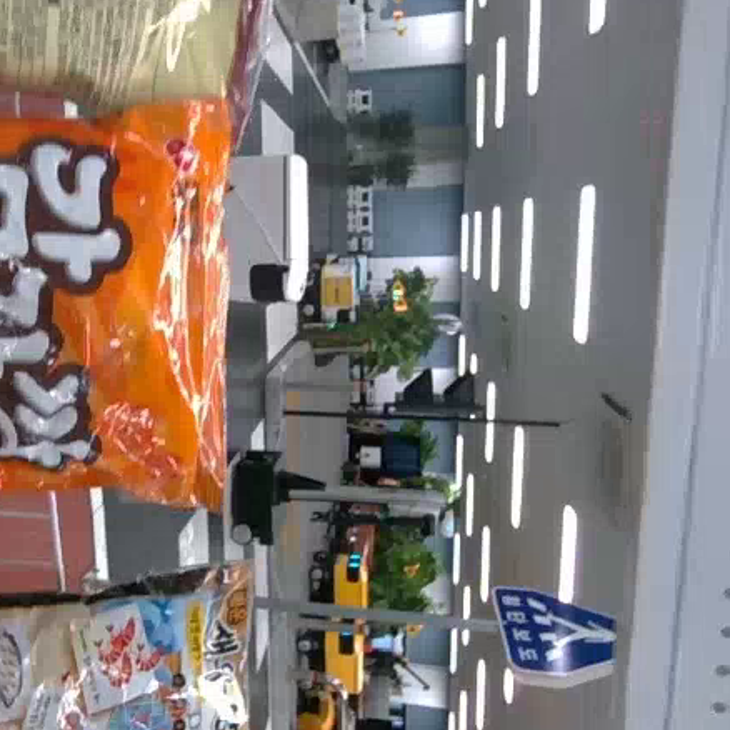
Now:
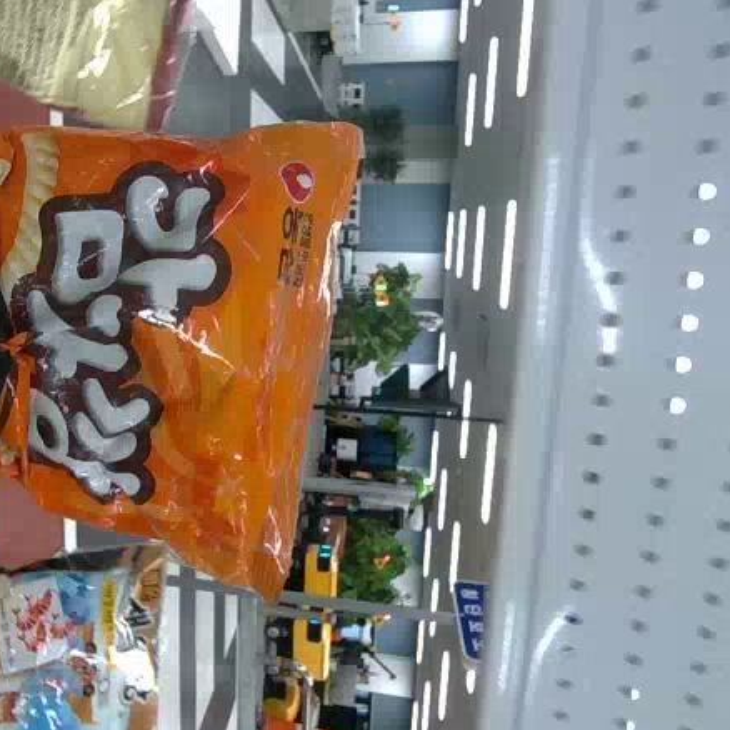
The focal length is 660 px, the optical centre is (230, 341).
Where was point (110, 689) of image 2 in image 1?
[202, 723]
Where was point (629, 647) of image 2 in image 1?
out of view
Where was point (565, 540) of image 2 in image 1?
[716, 545]
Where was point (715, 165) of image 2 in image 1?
out of view
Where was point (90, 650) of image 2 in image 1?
[179, 682]
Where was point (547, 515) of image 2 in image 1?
[693, 517]
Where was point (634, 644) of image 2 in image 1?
out of view
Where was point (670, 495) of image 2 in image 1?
out of view
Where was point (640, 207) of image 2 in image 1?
out of view
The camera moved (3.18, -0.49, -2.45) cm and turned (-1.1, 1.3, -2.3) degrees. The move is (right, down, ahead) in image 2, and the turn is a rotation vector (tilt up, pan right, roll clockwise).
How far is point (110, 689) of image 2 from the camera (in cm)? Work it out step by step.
In image 1: (202, 723)
Lens distortion: small
Without the rotation = (202, 723) rotated by (1.1, -1.3, 2.3) degrees = (172, 705)
Shift in x = 172 - 110 = 62 px
Pixels from centre = 172 - 230 = -58 px
Depth = (focal length * move right - pixels from centre * move ahead) / shift = (660 * 3.18 - (-58) * (-2.45)) / 62 = (2098.8 - 142.1) / 62 = 1956.7 / 62 = 31.6 cm
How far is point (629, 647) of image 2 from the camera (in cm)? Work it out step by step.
In image 1: out of view, so can't triangulate
Depth: about 27.1 cm
